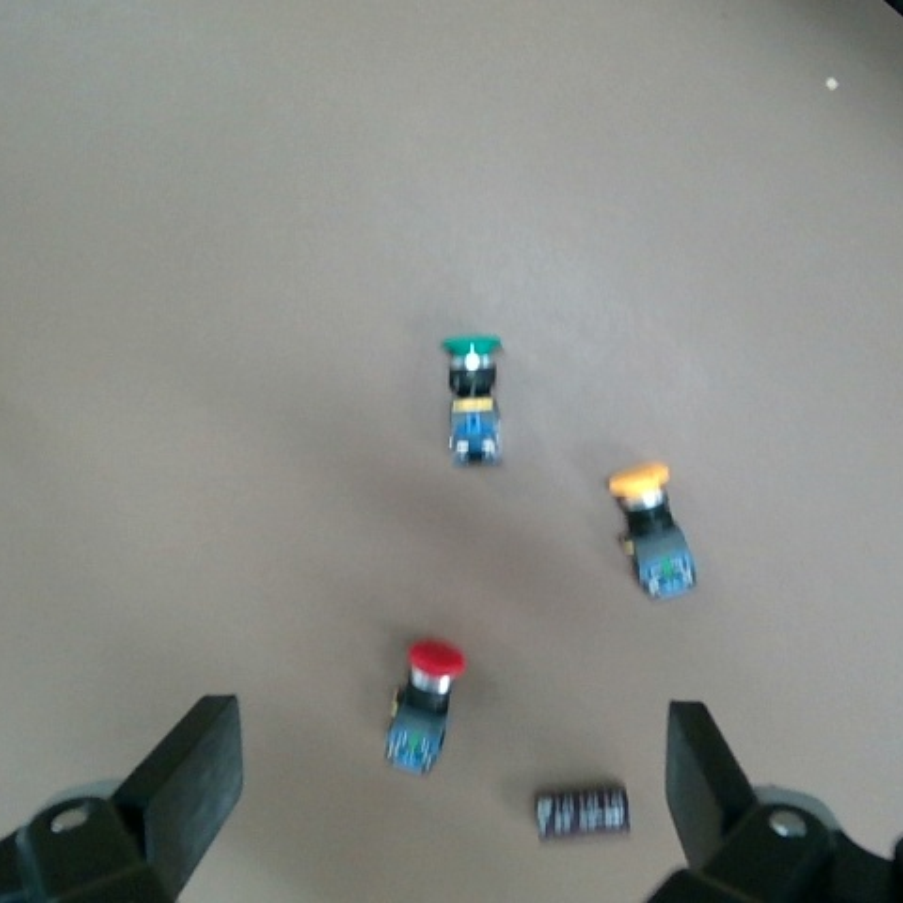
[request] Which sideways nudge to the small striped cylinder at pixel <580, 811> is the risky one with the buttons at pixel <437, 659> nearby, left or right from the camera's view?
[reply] Left
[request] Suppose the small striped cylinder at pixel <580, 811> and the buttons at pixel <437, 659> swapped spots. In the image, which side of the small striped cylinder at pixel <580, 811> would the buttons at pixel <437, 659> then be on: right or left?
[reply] Right
